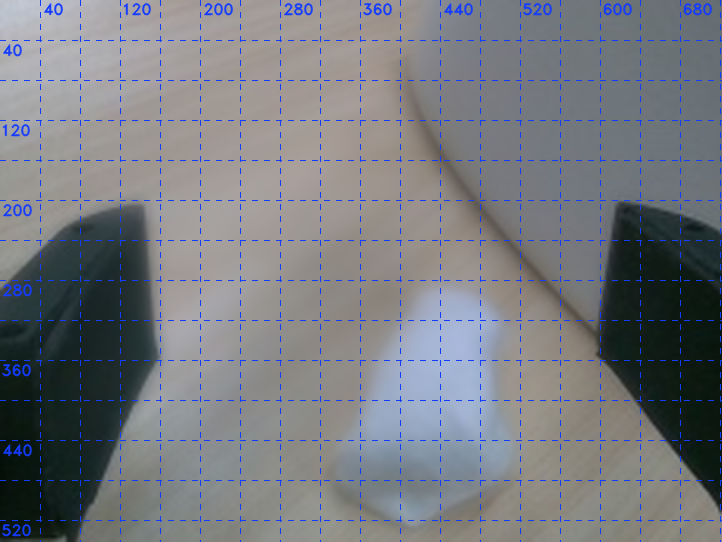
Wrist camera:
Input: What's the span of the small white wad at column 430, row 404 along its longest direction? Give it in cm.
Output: Roughly 5 centimeters.
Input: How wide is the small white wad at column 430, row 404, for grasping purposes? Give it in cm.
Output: Roughly 3 centimeters.
